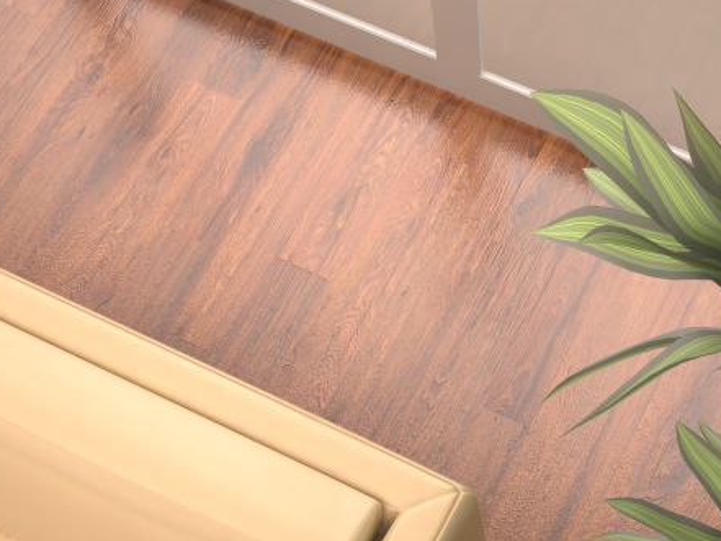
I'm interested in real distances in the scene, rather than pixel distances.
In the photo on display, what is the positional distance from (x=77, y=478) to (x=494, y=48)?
1.35 m

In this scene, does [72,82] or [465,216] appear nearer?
[465,216]

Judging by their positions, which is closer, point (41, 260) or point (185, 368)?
point (185, 368)

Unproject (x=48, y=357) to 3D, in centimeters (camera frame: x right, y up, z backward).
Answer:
(-42, -12, -201)

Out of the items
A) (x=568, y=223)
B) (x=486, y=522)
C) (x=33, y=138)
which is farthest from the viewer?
(x=33, y=138)

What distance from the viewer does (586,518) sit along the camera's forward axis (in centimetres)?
266

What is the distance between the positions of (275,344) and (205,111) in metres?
0.58

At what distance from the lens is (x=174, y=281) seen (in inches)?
117

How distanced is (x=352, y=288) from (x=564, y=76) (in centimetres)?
60

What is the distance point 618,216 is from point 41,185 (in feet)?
6.21

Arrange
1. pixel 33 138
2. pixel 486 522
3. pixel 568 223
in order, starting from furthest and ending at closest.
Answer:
pixel 33 138, pixel 486 522, pixel 568 223

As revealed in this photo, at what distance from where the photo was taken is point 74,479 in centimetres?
194

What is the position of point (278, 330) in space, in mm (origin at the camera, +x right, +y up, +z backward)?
(-161, -122, -2903)

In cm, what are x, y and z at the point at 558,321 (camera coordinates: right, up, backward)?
(39, -10, -285)

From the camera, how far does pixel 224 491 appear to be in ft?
6.16

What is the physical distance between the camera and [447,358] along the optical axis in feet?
9.31

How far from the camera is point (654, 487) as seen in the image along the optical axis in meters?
2.67

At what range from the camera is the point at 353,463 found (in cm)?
191

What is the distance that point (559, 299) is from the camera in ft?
9.42

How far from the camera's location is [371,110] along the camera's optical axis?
123 inches

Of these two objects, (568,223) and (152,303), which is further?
(152,303)

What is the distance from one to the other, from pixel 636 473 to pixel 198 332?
912 mm

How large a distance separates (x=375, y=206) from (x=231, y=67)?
48cm
